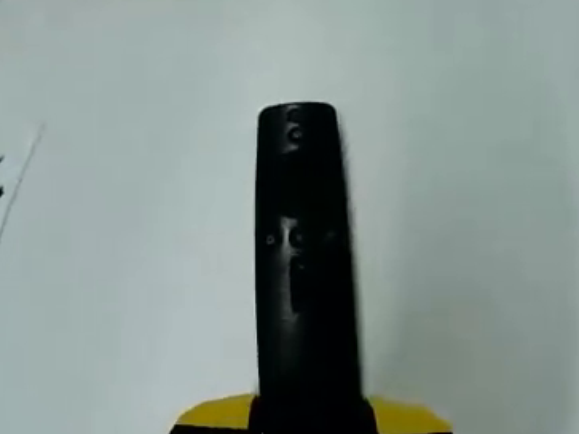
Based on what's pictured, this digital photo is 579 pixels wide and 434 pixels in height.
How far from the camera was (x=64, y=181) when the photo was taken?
17.5cm

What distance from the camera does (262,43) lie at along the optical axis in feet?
0.63

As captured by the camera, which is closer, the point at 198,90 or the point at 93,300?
the point at 93,300

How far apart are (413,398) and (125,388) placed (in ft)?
0.43

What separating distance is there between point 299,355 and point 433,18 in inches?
8.82

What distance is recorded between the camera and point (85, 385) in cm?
13.3

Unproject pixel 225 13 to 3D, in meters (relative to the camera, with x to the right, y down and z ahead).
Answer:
(-0.049, -0.147, 0.210)

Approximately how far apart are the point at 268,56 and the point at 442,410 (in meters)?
0.21

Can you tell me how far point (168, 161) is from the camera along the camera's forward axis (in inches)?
6.64

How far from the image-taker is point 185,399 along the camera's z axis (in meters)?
0.13

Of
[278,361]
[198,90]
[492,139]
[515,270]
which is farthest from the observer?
[198,90]

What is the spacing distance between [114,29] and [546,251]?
34.0cm

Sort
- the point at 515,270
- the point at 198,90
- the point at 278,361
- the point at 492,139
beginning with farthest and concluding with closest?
the point at 198,90 > the point at 492,139 > the point at 515,270 > the point at 278,361

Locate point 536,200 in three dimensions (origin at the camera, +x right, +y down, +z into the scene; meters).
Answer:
(0.125, -0.009, 0.138)

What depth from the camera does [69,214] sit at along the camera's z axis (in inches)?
6.56

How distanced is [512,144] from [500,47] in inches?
3.35

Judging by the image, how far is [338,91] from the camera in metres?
0.17

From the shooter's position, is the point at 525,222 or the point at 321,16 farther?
the point at 321,16

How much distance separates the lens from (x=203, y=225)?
154 mm

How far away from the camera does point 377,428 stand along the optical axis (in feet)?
0.26

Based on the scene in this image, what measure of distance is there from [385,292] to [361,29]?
0.531 feet

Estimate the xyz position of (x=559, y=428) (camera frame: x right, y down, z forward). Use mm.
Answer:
(126, 101, 98)
